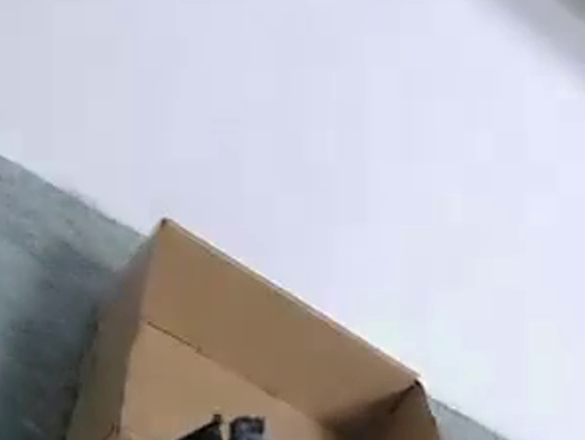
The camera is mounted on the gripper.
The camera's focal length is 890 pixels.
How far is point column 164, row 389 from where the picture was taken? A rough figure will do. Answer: About 0.39 m.
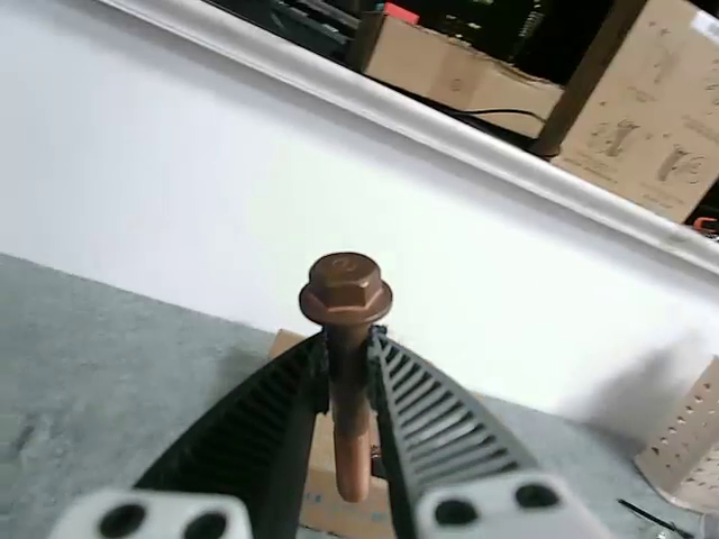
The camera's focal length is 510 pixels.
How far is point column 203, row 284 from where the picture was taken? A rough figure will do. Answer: About 0.51 m.
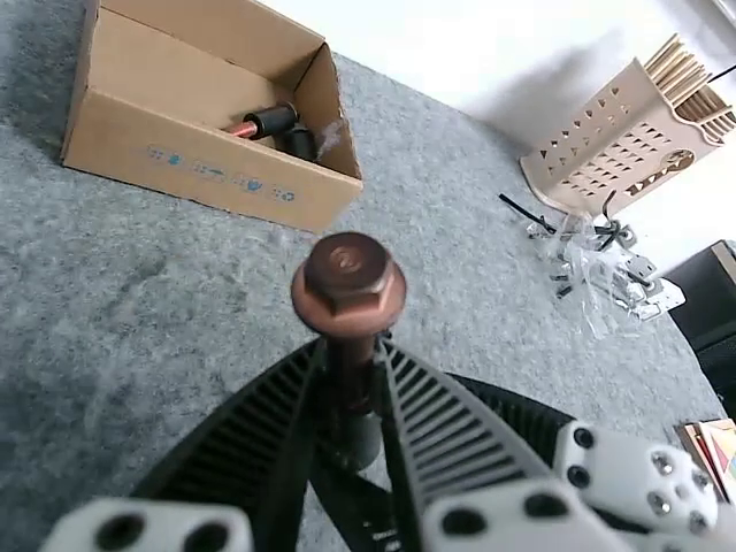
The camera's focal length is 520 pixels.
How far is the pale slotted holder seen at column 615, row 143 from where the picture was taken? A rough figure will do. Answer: About 0.54 m.
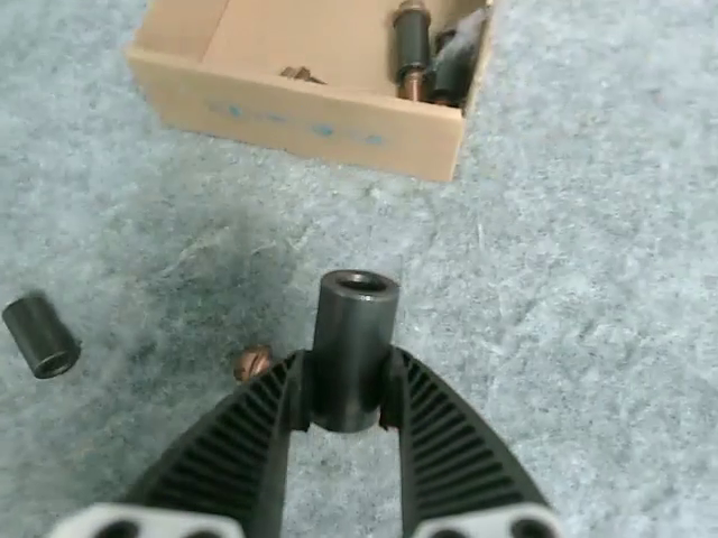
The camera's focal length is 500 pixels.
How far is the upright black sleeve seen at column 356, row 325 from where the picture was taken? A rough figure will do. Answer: About 0.12 m.
